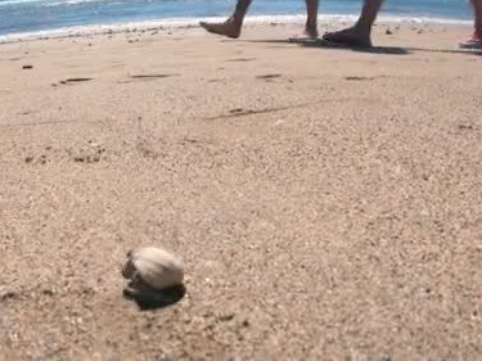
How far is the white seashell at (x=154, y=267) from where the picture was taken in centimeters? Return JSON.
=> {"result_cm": 55.7}
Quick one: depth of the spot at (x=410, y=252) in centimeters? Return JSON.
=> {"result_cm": 57.9}
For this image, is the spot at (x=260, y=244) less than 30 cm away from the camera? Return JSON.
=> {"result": false}
